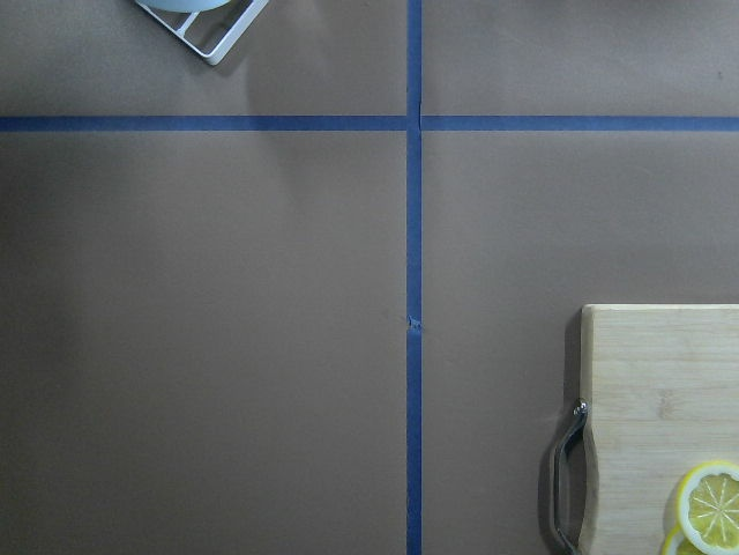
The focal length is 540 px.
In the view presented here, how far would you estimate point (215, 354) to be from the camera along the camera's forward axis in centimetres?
35.9

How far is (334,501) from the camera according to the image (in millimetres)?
361

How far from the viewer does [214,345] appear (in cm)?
35.9

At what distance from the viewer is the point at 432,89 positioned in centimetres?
35.8

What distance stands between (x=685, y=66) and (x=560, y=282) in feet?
0.55

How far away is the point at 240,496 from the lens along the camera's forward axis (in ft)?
1.18

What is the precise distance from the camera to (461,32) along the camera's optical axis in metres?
0.36

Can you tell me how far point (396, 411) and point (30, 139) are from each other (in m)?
0.30

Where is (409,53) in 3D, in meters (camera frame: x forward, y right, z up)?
(0.358, 0.026, 0.151)

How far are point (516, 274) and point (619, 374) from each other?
9.0 centimetres

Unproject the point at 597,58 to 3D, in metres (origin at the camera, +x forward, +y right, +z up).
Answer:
(0.358, 0.152, 0.148)

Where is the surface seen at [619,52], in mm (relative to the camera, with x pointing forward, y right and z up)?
(358, 167, 152)

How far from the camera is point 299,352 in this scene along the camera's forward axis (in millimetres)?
360

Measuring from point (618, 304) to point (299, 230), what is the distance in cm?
21.4

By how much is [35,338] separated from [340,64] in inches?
10.77

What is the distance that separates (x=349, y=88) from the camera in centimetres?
35.8

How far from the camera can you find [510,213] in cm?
35.9

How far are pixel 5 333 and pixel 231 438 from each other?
16.7 cm
